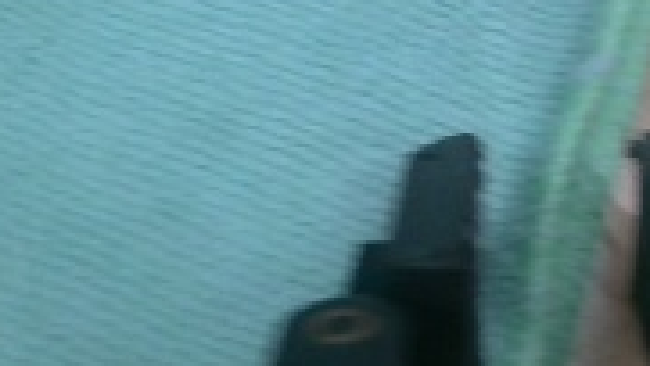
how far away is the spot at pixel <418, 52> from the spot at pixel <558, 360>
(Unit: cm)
approx 4.9 cm

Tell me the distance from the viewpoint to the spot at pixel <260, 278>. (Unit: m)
0.103 m from the camera.

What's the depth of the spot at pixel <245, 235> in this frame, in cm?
About 11.2 cm from the camera.

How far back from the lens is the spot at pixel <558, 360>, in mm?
The camera is 95 mm from the spot at pixel <558, 360>.

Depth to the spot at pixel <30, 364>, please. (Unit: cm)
It's 11.1 cm away.

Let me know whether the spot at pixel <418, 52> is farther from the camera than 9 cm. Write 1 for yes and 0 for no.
1

